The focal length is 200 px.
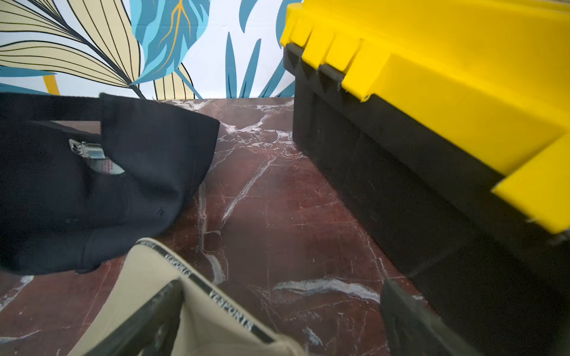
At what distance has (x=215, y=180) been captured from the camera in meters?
0.254

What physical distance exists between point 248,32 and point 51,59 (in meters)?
0.346

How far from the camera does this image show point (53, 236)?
15.4 centimetres

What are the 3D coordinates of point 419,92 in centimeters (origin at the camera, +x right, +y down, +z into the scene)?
(7.6, -4.2, 10.9)

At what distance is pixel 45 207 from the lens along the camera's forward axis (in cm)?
17.2

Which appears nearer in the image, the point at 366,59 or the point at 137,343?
the point at 137,343

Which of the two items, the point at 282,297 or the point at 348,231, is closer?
the point at 282,297

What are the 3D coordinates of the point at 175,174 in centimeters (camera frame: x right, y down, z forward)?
(-8.5, -0.1, 16.2)

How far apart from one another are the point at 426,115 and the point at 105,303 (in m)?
0.261

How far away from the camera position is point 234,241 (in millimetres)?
204

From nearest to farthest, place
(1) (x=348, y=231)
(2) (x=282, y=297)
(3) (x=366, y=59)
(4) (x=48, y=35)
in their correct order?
(3) (x=366, y=59)
(2) (x=282, y=297)
(1) (x=348, y=231)
(4) (x=48, y=35)

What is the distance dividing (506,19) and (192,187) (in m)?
0.207

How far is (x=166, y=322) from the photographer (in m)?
0.082

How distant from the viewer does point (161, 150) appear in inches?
6.39

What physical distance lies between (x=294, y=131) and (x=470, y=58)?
0.206m

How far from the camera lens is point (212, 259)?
19.2 cm

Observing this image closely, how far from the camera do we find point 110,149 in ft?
0.503

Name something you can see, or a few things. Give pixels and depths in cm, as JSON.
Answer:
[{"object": "yellow toolbox", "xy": [446, 107], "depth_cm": 10.0}, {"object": "navy cap", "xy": [92, 178], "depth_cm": 20.7}]
